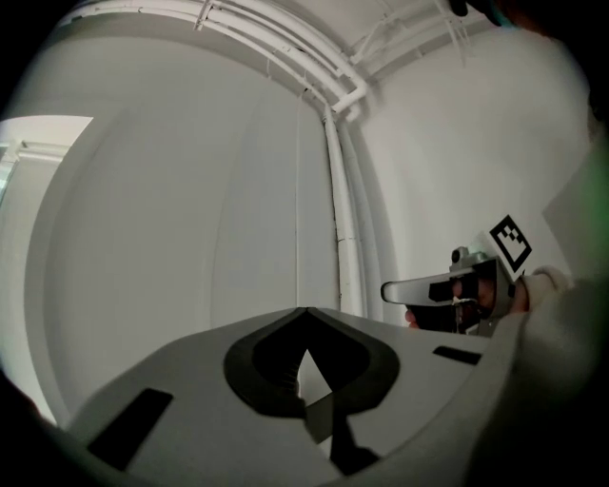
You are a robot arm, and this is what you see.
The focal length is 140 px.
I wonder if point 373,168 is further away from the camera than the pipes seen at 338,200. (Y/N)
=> Y
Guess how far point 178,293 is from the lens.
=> About 267 millimetres from the camera.
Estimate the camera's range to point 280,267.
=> I'd say 481 millimetres.
